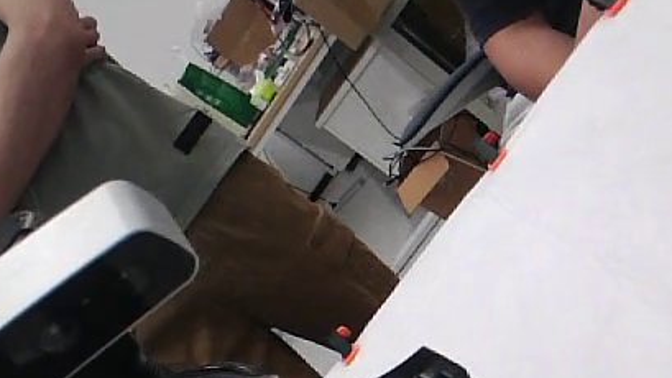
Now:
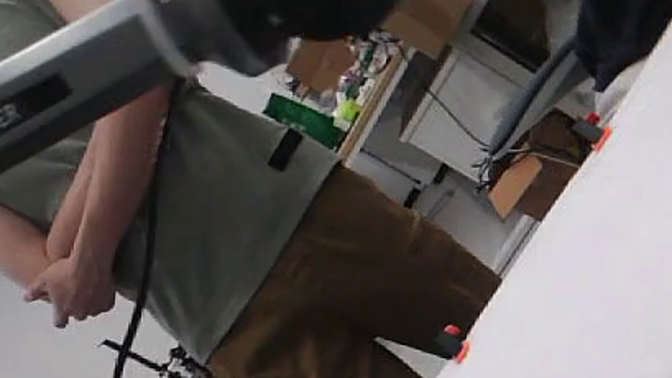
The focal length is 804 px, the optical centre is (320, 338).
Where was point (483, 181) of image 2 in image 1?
[393, 175]
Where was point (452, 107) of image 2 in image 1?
[369, 98]
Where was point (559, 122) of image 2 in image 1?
[468, 124]
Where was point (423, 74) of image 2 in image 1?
[342, 62]
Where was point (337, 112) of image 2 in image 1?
[255, 90]
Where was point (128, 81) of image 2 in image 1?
moved
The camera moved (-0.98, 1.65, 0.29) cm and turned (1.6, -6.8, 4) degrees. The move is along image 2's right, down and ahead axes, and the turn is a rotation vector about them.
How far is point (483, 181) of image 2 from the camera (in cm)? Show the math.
In image 1: (393, 175)
Lens distortion: small
Corrected for the turn = (393, 175) rotated by (-1.6, 6.8, -4) degrees = (479, 188)
Disparity in y = 188 − 181 = 7 px, too small to triangulate
Depth by eye ≈ 198.1 cm
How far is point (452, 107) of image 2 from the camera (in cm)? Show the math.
In image 1: (369, 98)
Lens distortion: small
Corrected for the turn = (369, 98) rotated by (-1.6, 6.8, -4) degrees = (449, 113)
Disparity in y = 113 − 107 = 6 px, too small to triangulate
Depth by eye ≈ 216.7 cm
